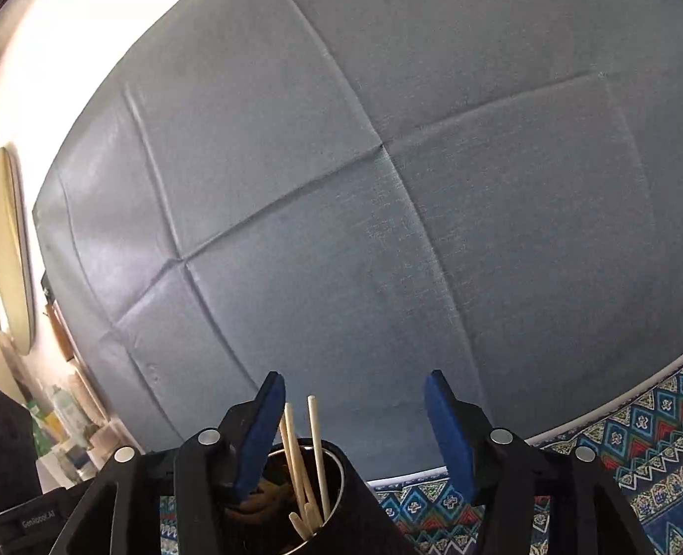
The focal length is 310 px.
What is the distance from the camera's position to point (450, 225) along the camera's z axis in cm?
21.0

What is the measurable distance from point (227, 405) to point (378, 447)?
0.174m

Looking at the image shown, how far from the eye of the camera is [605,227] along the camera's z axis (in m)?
0.177

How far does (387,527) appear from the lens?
0.463ft

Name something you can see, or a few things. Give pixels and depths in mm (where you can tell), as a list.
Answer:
- holder (347,547): 108 mm
- round mirror (7,249)

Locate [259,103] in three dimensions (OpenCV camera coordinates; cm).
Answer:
(-6.9, -14.6, 22.0)

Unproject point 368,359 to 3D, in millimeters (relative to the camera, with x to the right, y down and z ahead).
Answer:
(23, 68, 250)

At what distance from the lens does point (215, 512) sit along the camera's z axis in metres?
0.048

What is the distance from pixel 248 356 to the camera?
278 millimetres

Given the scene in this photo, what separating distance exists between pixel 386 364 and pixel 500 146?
19.7 cm

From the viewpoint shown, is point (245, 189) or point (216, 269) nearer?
point (245, 189)

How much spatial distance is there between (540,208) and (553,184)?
0.024 meters

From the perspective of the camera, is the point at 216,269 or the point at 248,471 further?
the point at 216,269

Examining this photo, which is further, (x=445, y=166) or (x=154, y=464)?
(x=445, y=166)

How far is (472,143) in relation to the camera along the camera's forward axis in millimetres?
191

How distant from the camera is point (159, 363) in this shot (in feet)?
1.054

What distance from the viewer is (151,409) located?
36.1 cm

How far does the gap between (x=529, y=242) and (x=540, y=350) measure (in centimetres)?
9.4
